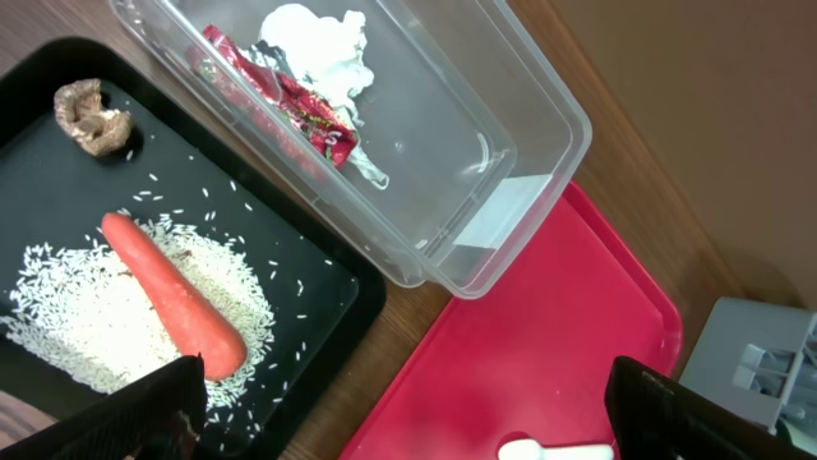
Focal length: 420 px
fingers to the carrot how far Answer: 23.0cm
Looking at the gripper, is the black tray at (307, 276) off to its left or its right? Answer: left
Quick one: depth of the black tray? Answer: 33.3cm
